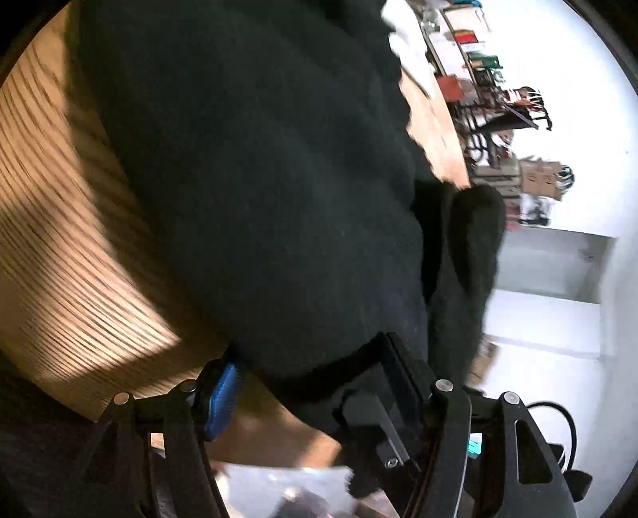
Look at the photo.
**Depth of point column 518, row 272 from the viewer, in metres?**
3.35

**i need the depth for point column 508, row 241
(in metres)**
3.42

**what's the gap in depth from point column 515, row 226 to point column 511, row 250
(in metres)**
1.19

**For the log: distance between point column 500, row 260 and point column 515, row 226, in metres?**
1.76

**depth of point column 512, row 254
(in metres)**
3.39

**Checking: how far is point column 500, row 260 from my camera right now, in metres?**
3.60

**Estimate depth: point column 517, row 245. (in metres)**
3.28

